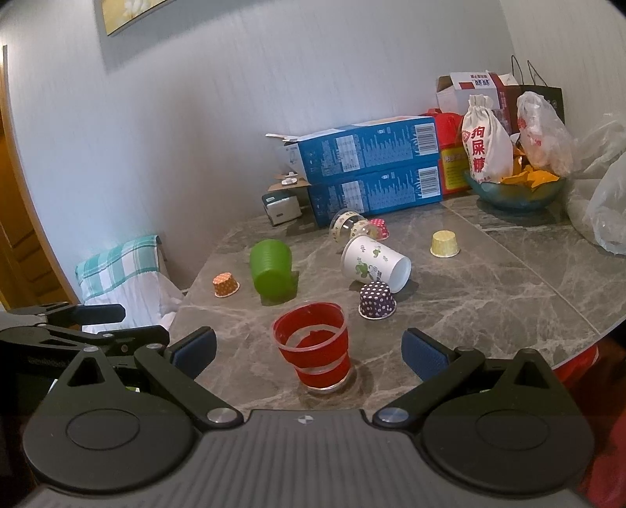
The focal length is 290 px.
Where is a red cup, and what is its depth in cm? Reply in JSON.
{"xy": [312, 334], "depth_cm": 28.5}
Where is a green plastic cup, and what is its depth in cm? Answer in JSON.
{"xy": [270, 256], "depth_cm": 46.1}
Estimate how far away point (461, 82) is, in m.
0.642
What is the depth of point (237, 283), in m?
0.533
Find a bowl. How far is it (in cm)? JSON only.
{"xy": [518, 198], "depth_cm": 43.4}
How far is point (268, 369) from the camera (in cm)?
32.6
